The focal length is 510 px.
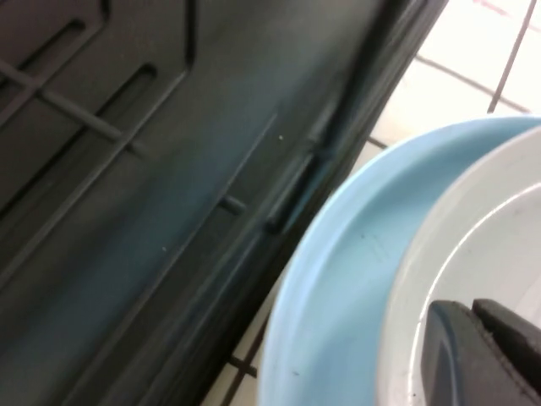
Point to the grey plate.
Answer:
(474, 246)

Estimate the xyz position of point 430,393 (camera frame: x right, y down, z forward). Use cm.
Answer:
(3.4, 4.0, 11.1)

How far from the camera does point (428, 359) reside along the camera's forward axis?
0.113 meters

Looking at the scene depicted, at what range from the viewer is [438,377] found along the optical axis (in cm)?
10.5

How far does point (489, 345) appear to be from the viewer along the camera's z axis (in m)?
0.092

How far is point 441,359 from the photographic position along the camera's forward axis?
0.335ft

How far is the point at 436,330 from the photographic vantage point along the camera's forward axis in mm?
107

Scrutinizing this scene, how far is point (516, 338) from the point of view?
9.6 cm

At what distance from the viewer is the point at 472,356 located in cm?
8.7

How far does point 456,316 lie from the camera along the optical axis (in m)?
0.103
